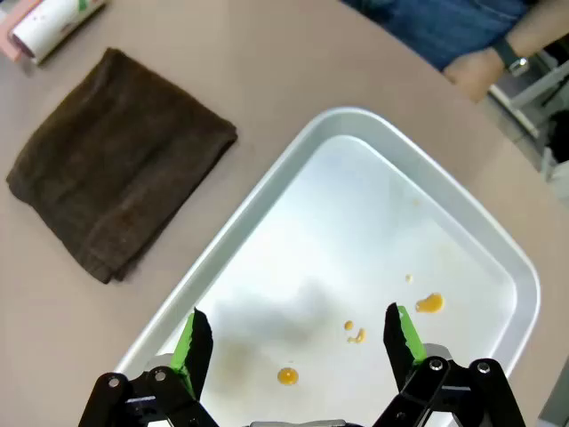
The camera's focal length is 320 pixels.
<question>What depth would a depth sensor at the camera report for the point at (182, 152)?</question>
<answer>9.6 inches</answer>
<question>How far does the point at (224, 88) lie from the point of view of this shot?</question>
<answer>10.6 inches</answer>
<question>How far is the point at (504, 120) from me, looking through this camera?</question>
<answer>43.9 inches</answer>
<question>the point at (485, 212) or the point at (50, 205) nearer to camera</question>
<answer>the point at (50, 205)</answer>
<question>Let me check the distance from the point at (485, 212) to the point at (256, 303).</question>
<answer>8.8 inches</answer>
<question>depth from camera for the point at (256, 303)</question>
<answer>9.5 inches</answer>
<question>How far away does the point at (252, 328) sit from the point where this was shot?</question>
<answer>9.4 inches</answer>
